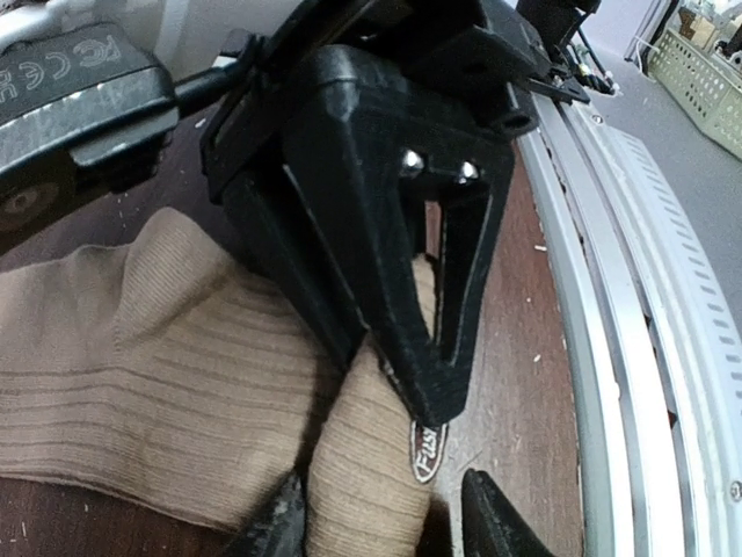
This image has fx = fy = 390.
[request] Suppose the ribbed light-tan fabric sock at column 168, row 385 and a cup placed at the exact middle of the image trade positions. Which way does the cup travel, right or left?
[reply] left
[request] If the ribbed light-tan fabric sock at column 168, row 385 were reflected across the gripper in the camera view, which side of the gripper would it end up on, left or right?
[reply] right
